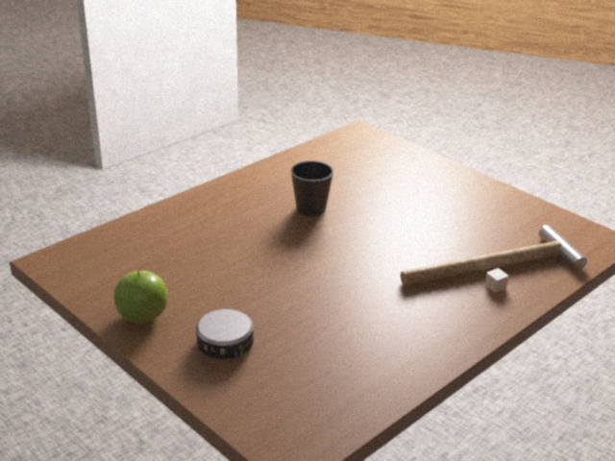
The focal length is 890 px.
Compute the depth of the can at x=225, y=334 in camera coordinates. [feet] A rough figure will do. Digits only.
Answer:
4
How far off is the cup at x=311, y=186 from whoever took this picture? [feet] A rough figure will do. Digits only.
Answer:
5
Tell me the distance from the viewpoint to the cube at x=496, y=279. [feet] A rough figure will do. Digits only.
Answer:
5
